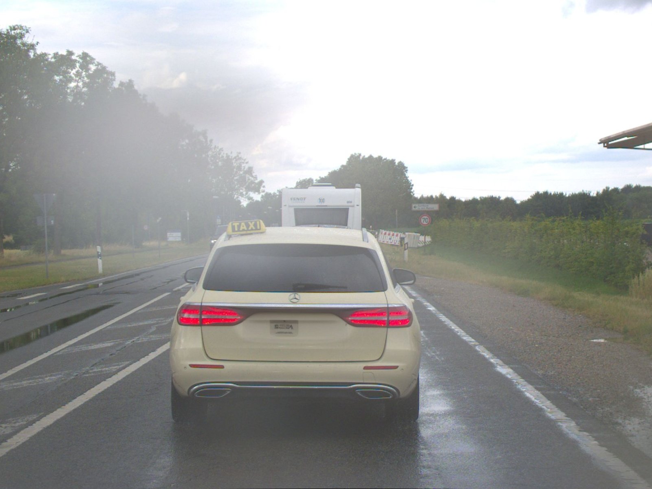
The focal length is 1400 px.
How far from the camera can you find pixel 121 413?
11179 millimetres

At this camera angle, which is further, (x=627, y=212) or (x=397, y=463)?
(x=627, y=212)

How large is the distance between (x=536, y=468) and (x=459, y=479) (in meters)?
0.65

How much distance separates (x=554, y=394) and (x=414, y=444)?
340 centimetres

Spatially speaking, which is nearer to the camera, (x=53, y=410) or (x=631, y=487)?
(x=631, y=487)

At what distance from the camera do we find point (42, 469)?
28.0ft

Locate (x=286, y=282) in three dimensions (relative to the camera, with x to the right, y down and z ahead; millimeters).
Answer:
(-265, 252, 9421)

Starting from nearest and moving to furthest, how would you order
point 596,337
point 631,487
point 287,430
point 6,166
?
point 631,487 → point 287,430 → point 596,337 → point 6,166

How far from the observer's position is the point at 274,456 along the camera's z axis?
924 cm

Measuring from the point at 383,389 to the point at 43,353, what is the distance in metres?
8.30

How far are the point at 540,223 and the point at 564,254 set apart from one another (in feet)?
21.7

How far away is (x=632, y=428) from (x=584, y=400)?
5.96 ft

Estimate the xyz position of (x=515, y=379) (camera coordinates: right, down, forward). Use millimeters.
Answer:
(1815, 1281, 13354)

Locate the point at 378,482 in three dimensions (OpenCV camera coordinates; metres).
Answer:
(0.33, 1.50, 8.83)

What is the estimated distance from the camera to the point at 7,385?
1345 cm

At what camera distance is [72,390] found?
12537mm

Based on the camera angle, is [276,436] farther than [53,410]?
No

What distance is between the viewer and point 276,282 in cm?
941

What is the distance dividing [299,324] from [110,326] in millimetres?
12045

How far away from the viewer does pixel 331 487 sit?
26.8 feet

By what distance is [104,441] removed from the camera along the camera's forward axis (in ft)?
31.9

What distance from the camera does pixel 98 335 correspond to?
1948 centimetres

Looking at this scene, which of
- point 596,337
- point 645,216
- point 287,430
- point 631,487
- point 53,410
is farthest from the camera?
point 645,216
